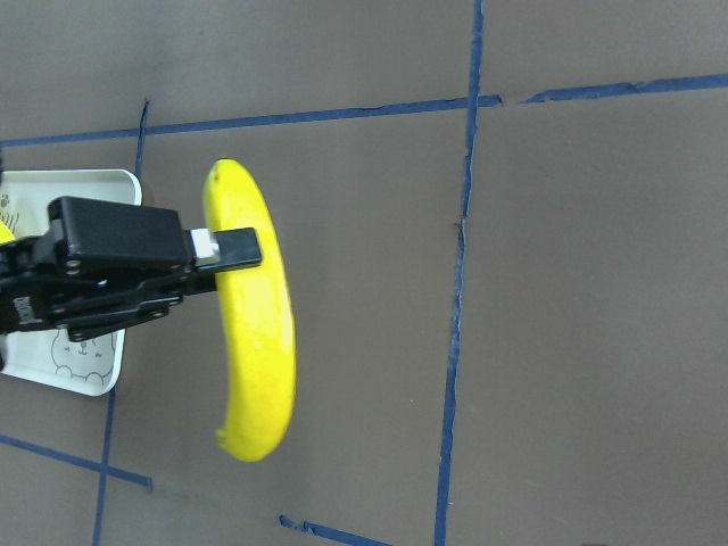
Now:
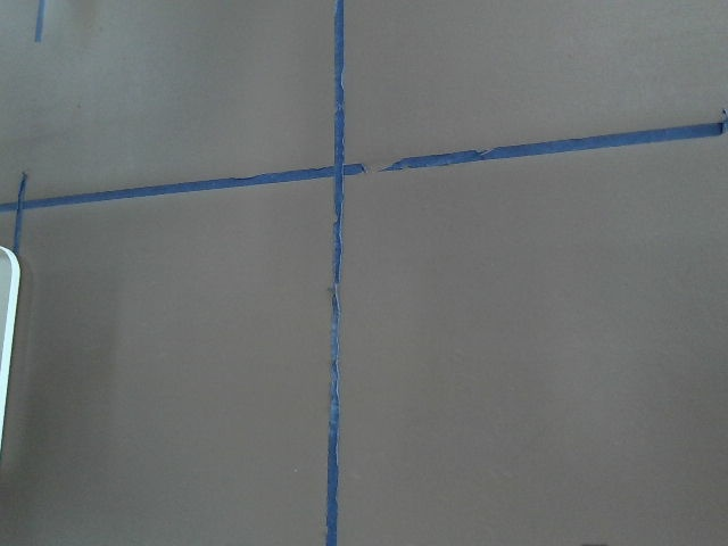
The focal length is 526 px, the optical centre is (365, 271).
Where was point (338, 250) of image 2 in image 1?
[467, 185]
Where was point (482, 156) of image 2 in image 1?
[637, 89]
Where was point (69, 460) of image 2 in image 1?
[185, 375]
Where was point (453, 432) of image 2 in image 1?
[582, 375]
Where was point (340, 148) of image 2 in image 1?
[476, 78]
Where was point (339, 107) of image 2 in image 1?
[477, 35]
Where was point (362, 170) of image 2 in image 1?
[499, 101]
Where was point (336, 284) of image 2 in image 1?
[463, 220]
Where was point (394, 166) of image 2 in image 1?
[535, 98]
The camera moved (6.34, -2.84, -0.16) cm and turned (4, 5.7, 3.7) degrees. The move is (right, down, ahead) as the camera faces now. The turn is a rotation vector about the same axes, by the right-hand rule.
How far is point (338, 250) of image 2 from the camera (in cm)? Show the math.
In image 1: (467, 185)
Lens distortion: small
Corrected for the turn = (467, 185) rotated by (-4, -5.7, -3.7) degrees = (408, 219)
Shift in x = 408 − 338 = 70 px
Pixels from centre = 408 − 365 = 43 px
Depth = (focal length × move right − pixels from centre × move ahead) ÷ shift = (526 × 6.34 − 43 × (-0.16)) ÷ 70 = (3334.84 − (-6.88)) ÷ 70 = 3341.72 ÷ 70 = 47.7 cm
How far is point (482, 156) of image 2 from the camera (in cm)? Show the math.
In image 1: (637, 89)
Lens distortion: small
Corrected for the turn = (637, 89) rotated by (-4, -5.7, -3.7) degrees = (559, 122)
Shift in x = 559 − 482 = 77 px
Pixels from centre = 559 − 365 = 194 px
Depth = (focal length × move right − pixels from centre × move ahead) ÷ shift = (526 × 6.34 − 194 × (-0.16)) ÷ 77 = (3334.84 − (-31.04)) ÷ 77 = 3365.88 ÷ 77 = 43.7 cm
